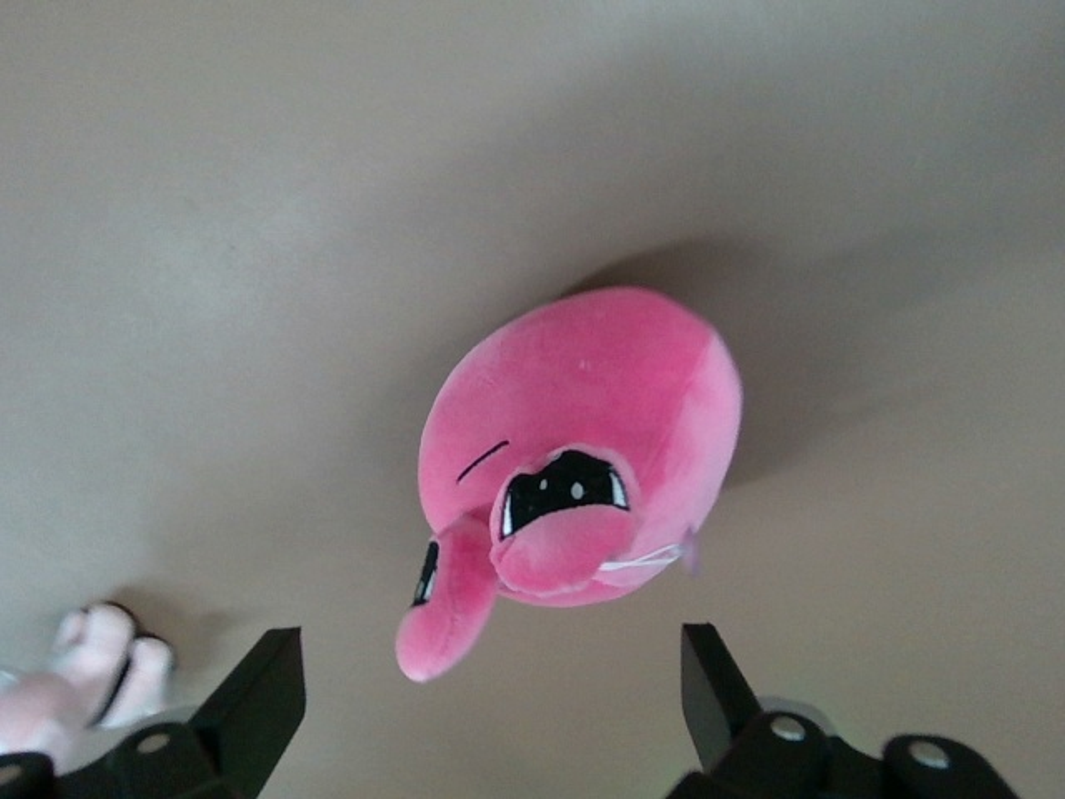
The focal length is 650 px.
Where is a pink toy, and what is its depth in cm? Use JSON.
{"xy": [583, 458], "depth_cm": 24.5}
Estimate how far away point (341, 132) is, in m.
0.36
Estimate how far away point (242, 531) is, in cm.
54.5
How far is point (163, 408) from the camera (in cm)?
49.5
